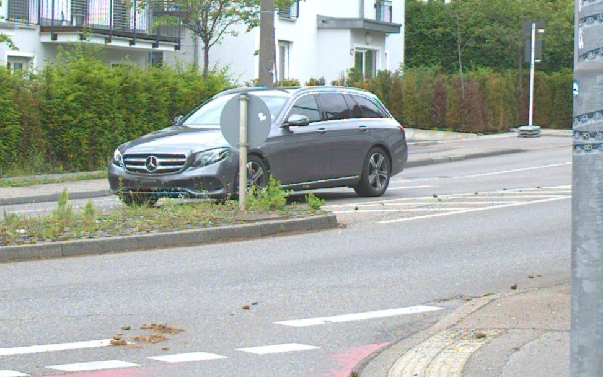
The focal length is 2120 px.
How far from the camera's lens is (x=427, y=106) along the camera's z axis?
57.3m

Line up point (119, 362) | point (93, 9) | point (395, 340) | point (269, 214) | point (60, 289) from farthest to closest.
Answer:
point (93, 9), point (269, 214), point (60, 289), point (395, 340), point (119, 362)

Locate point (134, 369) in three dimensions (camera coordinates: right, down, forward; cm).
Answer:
(-91, 98, 1161)

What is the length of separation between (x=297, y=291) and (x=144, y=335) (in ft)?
9.54

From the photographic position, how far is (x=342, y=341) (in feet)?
42.7

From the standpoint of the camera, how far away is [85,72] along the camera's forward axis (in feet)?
136

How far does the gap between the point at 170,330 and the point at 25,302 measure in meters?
1.85

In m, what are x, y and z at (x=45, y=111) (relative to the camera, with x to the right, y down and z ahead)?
(-4.27, -1.27, 35.33)

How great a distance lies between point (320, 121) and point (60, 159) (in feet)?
33.6

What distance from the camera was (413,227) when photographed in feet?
75.4

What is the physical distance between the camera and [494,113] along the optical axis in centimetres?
5700

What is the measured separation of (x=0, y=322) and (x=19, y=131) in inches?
836

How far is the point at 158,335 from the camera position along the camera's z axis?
43.3 feet

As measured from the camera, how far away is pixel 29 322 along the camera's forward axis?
44.9ft

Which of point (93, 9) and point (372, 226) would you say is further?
point (93, 9)

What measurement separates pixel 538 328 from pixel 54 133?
22833mm

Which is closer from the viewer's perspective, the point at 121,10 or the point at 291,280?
the point at 291,280

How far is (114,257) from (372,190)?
1120cm

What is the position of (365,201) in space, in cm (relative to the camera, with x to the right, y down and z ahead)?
(82, 16, 2726)

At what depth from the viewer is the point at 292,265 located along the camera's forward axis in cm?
1817

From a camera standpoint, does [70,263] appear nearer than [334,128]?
Yes

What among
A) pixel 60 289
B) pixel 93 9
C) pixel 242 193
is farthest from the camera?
pixel 93 9

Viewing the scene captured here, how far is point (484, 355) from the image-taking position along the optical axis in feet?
40.7
